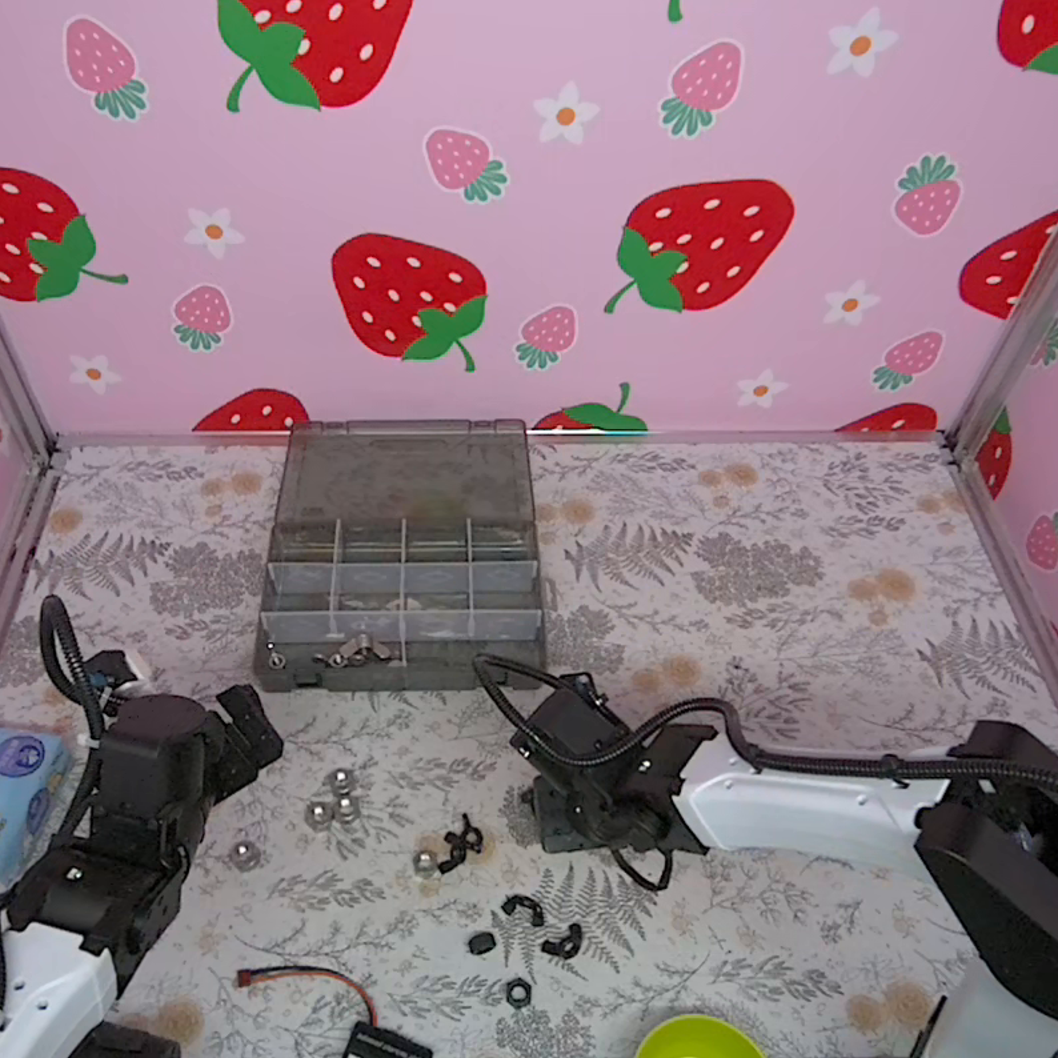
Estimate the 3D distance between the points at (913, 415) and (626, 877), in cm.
78.5
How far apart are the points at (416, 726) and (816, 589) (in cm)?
47.7
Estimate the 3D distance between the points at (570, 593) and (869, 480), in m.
0.42
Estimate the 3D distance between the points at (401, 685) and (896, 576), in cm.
57.7
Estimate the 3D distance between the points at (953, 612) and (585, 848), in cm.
53.9
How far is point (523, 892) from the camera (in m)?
0.87
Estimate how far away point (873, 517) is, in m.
1.16
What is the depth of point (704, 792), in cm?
62.0
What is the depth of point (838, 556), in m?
1.12
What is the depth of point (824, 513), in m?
1.17
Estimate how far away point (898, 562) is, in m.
1.12
